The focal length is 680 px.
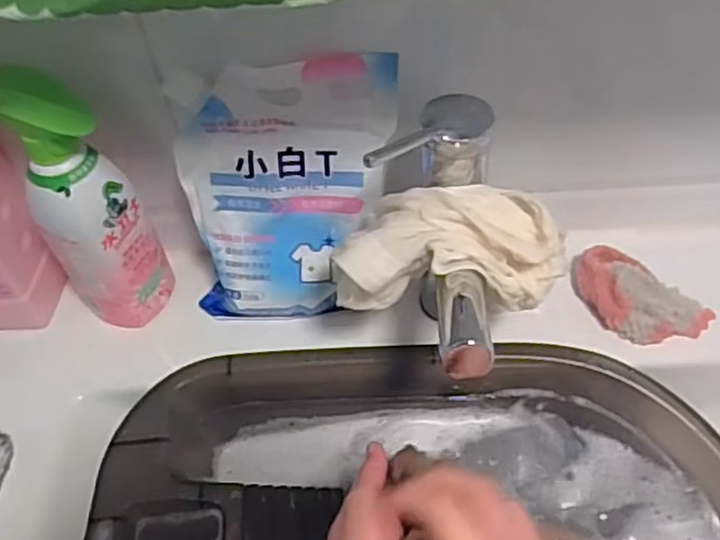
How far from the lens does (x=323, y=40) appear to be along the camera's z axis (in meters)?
0.601

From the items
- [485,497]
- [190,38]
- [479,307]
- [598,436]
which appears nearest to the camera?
[485,497]

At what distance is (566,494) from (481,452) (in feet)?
0.237

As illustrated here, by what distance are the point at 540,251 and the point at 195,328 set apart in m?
0.308

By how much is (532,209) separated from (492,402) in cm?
19.9

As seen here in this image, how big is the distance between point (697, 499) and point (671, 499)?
0.019 meters

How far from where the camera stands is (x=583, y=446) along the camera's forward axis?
556 millimetres

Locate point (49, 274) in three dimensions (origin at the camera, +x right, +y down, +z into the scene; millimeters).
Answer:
(-265, 4, 591)

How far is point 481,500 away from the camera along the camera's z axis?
0.357 meters

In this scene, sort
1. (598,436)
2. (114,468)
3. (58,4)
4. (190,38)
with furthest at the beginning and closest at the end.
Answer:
(598,436) > (114,468) > (190,38) > (58,4)

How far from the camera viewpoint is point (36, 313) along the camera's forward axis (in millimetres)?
586

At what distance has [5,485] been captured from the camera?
0.509m

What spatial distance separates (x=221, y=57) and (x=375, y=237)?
16.4 cm

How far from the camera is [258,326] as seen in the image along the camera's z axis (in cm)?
57.1

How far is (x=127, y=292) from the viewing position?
0.556 m

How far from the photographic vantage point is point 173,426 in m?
0.528

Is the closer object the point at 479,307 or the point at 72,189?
the point at 479,307

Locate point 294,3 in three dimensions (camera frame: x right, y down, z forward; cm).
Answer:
(-2.9, -11.9, 30.2)

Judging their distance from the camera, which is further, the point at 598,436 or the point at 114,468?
the point at 598,436

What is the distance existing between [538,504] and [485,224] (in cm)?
24.2

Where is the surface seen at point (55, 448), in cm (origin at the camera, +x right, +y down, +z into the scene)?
(-23.1, 13.6, 52.9)

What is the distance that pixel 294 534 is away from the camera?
49.7 cm

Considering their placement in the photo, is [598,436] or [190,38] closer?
[190,38]
